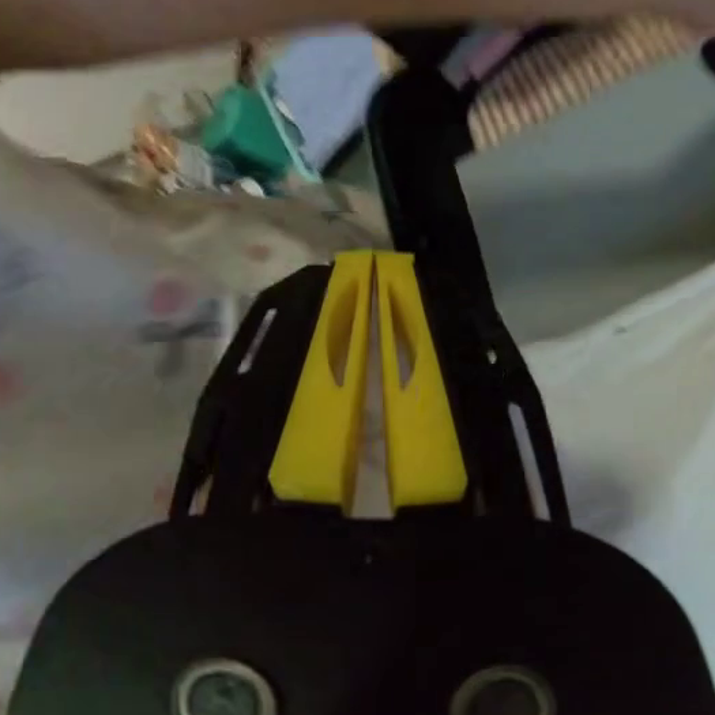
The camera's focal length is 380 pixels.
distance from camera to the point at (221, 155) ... 939 millimeters
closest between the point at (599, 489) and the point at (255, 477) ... the point at (255, 477)
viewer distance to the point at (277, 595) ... 49 millimeters
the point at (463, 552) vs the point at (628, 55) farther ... the point at (628, 55)
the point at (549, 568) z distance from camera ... 49 millimeters
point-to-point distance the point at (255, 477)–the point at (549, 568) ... 51 millimeters
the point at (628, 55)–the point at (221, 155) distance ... 1029 millimeters
